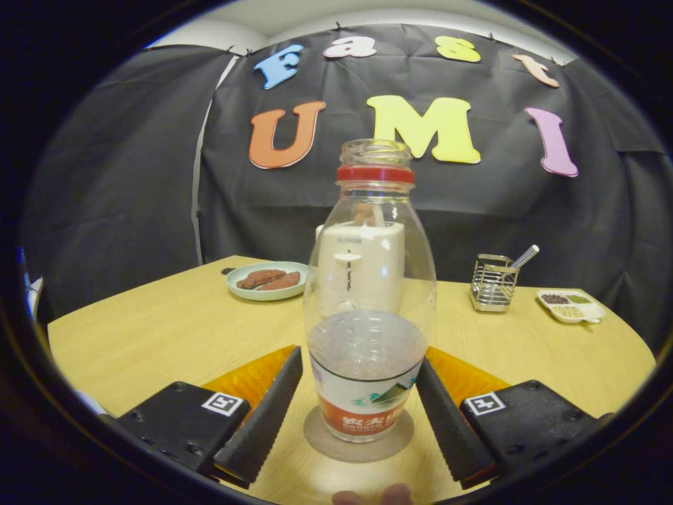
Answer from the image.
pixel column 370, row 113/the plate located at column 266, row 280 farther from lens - Pixel column 370, row 113.
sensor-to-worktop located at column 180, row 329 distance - 30.3 cm.
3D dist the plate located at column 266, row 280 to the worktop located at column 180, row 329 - 22.4 cm.
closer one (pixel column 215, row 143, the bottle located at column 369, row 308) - The bottle located at column 369, row 308.
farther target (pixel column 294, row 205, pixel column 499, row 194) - Pixel column 294, row 205.
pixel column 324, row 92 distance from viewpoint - 64.7 cm.
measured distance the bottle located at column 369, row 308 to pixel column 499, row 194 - 61.7 cm.
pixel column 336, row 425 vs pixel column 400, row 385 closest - Pixel column 400, row 385.
